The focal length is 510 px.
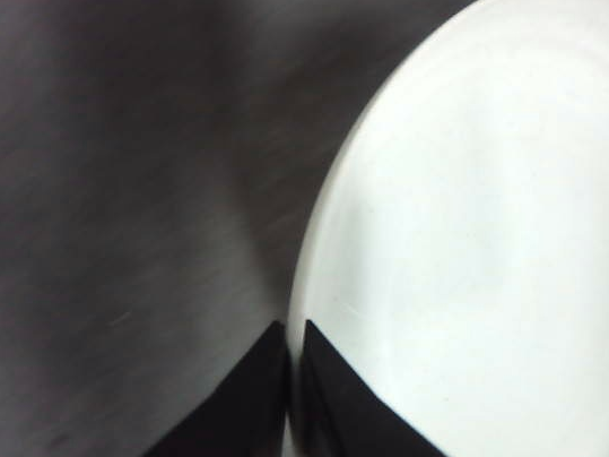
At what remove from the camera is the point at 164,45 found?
0.211m

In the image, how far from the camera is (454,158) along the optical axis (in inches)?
5.37

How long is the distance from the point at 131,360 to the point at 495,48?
167 mm

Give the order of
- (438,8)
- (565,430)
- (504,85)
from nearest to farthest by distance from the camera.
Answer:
(504,85) → (565,430) → (438,8)

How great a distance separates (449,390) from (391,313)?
0.108 ft

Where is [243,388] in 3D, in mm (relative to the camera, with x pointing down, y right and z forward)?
(28, -11, 91)

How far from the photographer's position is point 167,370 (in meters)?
0.204

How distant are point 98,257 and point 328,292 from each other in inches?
4.78

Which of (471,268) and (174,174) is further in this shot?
(174,174)

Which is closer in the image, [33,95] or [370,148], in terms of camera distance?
[370,148]

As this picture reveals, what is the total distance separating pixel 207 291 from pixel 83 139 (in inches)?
3.07

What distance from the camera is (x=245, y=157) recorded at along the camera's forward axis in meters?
0.215

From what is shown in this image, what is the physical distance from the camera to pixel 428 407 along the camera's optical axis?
139mm

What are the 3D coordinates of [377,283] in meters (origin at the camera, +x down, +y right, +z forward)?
(0.013, 0.018, 0.125)

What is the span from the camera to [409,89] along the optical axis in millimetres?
117

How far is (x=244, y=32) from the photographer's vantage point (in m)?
0.218

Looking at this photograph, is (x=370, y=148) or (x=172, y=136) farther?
(x=172, y=136)

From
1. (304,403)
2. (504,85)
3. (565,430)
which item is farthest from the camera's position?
(565,430)

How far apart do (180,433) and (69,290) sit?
0.140 m

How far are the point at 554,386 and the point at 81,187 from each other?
18.6 cm

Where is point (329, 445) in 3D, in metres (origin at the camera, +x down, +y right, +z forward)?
(0.034, 0.004, 0.081)

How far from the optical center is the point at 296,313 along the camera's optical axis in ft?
0.345

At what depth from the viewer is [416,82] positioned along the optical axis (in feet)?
0.387
